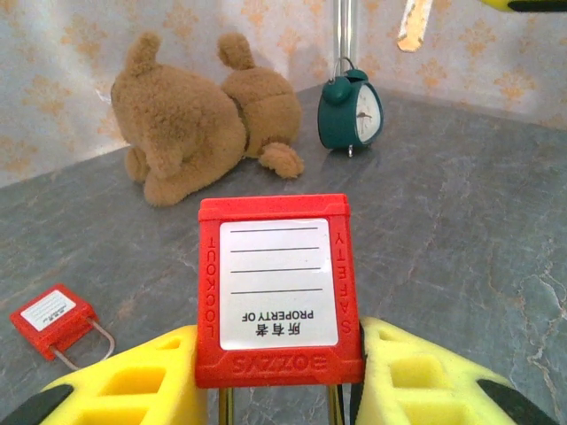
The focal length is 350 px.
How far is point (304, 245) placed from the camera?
0.09 meters

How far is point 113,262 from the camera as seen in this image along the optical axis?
1.036 ft

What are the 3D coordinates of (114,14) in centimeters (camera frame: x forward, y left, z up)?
(47.9, 22.8, 27.6)

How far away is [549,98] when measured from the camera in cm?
50.8

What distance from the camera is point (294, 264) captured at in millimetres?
86

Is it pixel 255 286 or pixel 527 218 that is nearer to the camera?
pixel 255 286

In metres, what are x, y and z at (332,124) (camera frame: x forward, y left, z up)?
(0.429, -0.066, 0.110)

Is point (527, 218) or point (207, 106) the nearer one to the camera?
point (527, 218)

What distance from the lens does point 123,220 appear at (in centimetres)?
37.3

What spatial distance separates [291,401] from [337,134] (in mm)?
318

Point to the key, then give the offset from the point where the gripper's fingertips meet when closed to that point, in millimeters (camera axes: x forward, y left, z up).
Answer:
[415,22], offset (8, -39, 91)

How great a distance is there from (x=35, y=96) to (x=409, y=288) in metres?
0.51

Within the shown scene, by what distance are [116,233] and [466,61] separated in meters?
0.59

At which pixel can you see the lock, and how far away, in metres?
(279, 283), 0.084 metres

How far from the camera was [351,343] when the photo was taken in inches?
3.16

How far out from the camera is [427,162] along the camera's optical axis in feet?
1.38

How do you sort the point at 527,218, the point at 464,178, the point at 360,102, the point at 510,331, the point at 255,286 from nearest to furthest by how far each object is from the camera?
the point at 255,286
the point at 510,331
the point at 527,218
the point at 464,178
the point at 360,102

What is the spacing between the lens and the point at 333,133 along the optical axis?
1.422ft

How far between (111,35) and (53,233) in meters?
0.30
